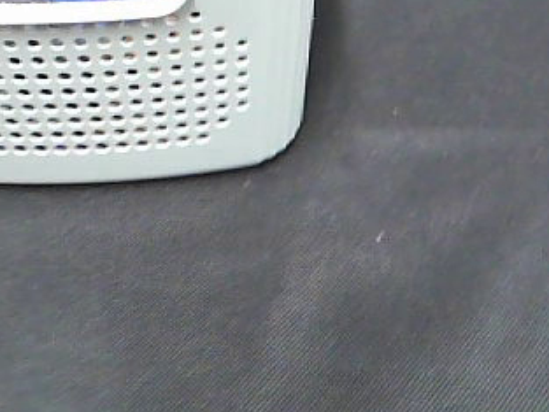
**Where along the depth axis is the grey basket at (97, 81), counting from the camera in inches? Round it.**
Around 16 in.

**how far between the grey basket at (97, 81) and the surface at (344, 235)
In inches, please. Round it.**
Around 6 in.

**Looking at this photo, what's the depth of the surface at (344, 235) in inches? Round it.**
Around 17 in.

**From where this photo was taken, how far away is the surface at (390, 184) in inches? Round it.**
Around 18 in.

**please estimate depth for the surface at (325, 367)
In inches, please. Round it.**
Around 16 in.

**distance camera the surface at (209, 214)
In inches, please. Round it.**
Around 18 in.

